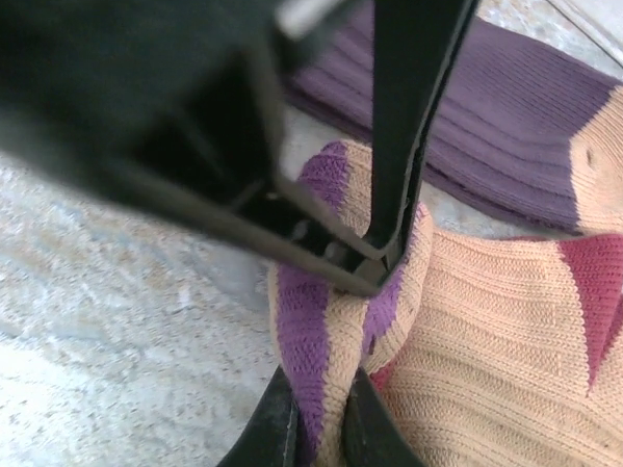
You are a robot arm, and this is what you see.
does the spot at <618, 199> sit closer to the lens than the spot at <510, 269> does Nope.
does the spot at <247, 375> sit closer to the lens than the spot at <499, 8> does Yep.
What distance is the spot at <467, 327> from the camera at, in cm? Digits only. 10.8
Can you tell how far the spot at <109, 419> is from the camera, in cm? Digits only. 9.6
